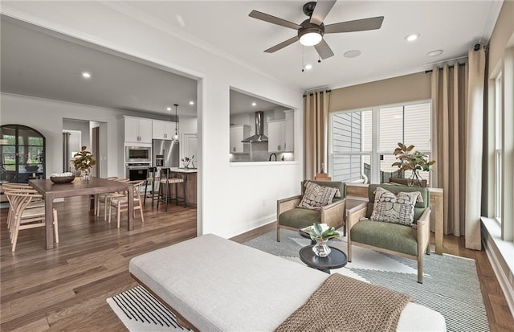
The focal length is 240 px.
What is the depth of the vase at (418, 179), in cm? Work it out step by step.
Opposite edges: (407, 180), (427, 180)
True size: about 29.6 cm
Apparent size = 427 - 407 = 20 px
Depth = focal length * true size / apparent size = 240 * 29.6 / 20 = 355.2 cm
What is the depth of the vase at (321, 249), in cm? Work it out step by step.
Opposite edges: (312, 248), (330, 248)
True size: about 16.0 cm
Apparent size = 330 - 312 = 18 px
Depth = focal length * true size / apparent size = 240 * 16.0 / 18 = 213.3 cm
